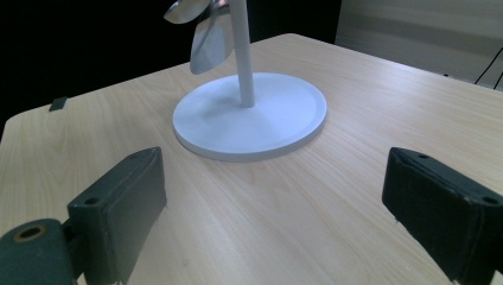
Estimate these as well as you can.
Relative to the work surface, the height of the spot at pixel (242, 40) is 4 inches.
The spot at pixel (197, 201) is 0 inches above the work surface.
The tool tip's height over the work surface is 5 inches.
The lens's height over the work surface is 7 inches.
